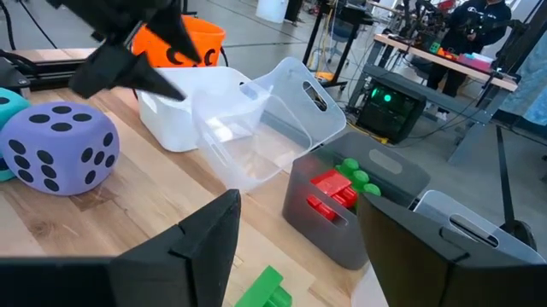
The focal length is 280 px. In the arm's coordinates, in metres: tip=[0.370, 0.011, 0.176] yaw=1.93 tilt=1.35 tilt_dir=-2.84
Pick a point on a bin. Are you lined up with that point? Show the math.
Bin: pixel (399, 177)
Spot straight below the gripper: below the image
Offset right in the image ≈ 0.229 m
Offset up in the image ≈ 0.265 m
Image right, in the arm's axes = (cos(yaw), sin(yaw)) = (cos(1.93), sin(1.93)) = (-0.352, 0.936)
Image up, in the arm's axes = (-sin(yaw), cos(yaw)) = (-0.936, -0.352)
Move = offset right × image right + offset up × image up = 0.229 × (-0.352, 0.936) + 0.265 × (-0.936, -0.352) = (-0.329, 0.121) m
Goal = tip + move = (0.370, 0.011) + (-0.329, 0.121) = (0.041, 0.132) m
Distance to move = √((-0.329)² + 0.121²) = 0.351 m
Lined up (within 0.02 m)? 0.351 ≥ 0.02, so no
